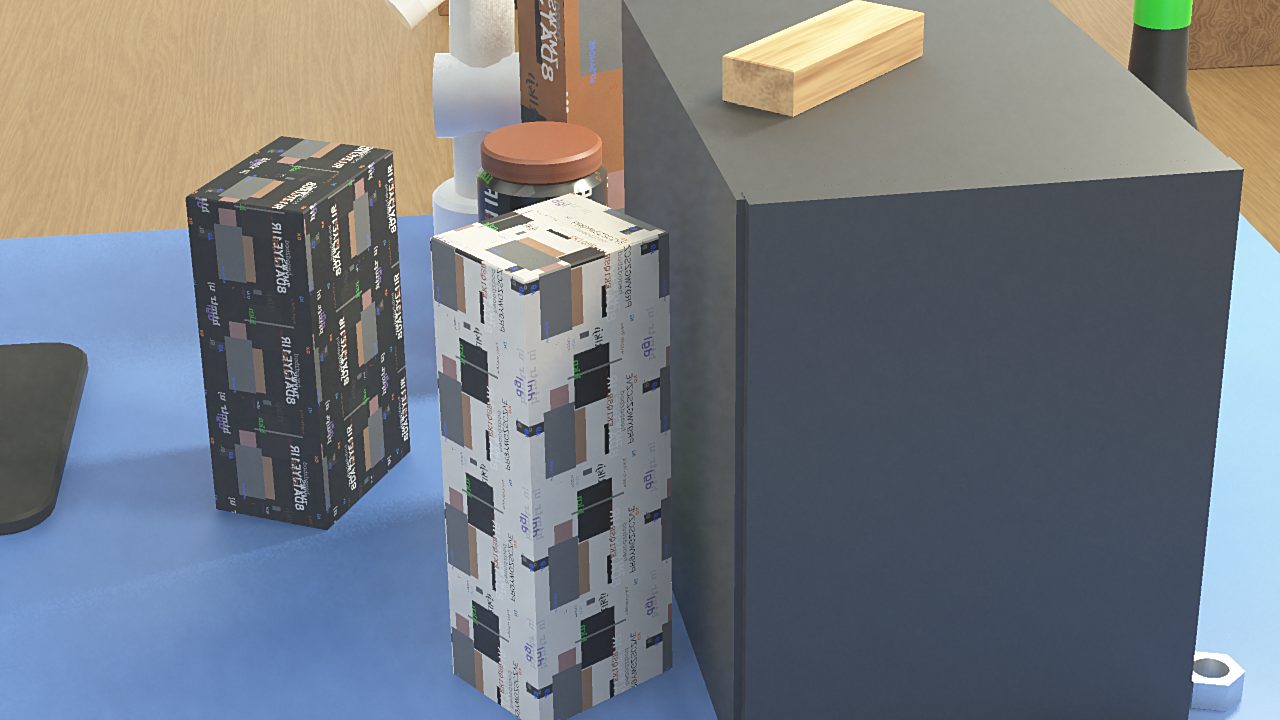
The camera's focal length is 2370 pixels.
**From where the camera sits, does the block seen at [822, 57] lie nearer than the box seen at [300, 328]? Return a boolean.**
True

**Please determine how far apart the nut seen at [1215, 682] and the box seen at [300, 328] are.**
46.0cm

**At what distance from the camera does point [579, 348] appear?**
97.3cm

